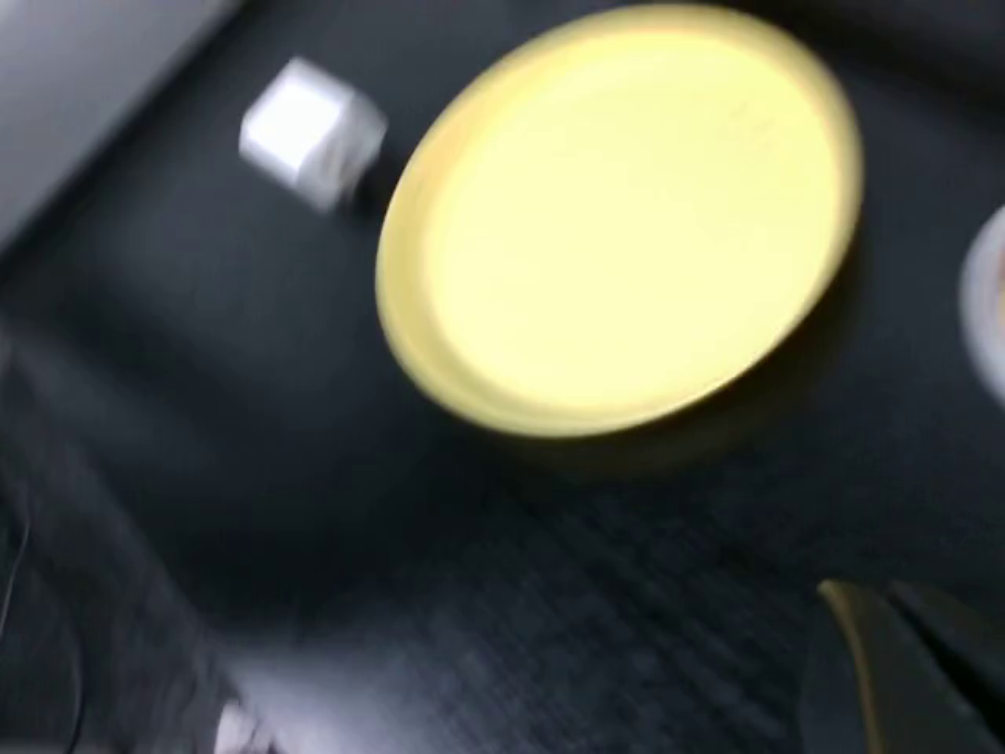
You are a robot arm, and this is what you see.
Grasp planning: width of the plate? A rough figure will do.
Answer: About 0.20m.
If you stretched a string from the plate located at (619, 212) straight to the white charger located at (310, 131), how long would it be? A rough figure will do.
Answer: About 0.15m.
